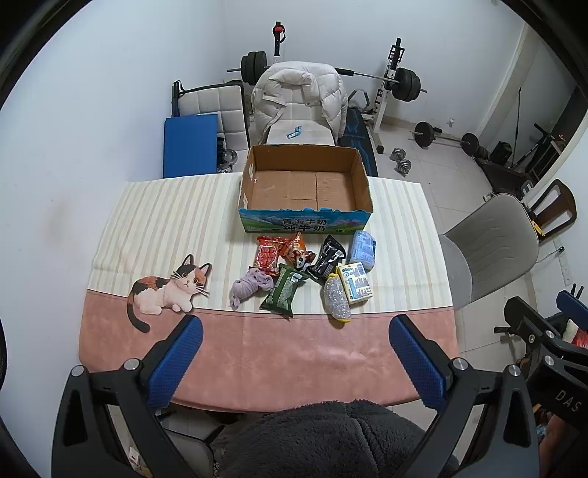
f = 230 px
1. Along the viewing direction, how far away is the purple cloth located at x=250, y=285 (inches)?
Depth: 19.2 in.
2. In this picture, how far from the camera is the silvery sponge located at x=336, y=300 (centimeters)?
It's roughly 48.8 cm from the lens.
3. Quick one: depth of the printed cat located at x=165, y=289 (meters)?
Around 0.515 m.
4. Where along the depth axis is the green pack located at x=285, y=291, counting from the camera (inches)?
19.2 in, roughly.
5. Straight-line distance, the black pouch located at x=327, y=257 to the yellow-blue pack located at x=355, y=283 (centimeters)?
approx 9.5 cm
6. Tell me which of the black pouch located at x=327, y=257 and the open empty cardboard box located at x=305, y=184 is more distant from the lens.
The open empty cardboard box is deeper.
